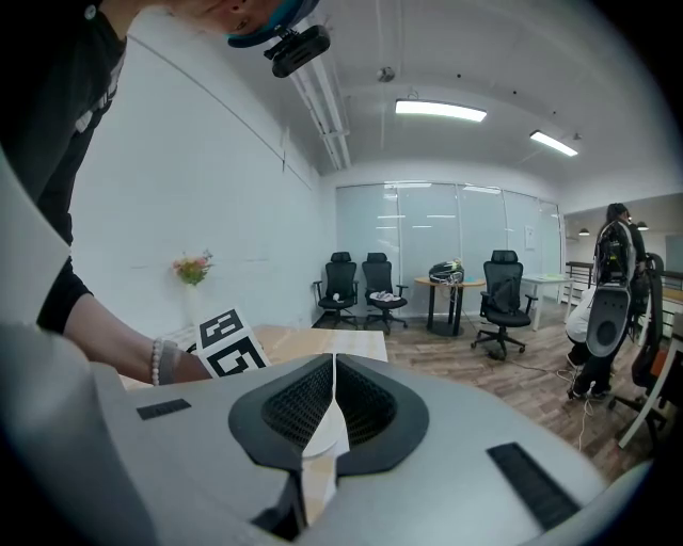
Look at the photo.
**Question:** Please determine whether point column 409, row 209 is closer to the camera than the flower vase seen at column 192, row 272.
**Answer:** no

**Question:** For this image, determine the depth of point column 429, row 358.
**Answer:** The distance from the camera to point column 429, row 358 is 1.39m.

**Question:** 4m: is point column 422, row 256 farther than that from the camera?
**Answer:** no

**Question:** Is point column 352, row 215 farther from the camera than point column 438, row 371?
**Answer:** yes

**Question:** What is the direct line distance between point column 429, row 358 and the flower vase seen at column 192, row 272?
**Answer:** The straight-line distance between point column 429, row 358 and the flower vase seen at column 192, row 272 is 1.94m.

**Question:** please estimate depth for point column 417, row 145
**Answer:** By my estimate, point column 417, row 145 is 2.12m from the camera.

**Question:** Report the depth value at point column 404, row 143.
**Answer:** In this image, the depth of point column 404, row 143 is roughly 2.15m.

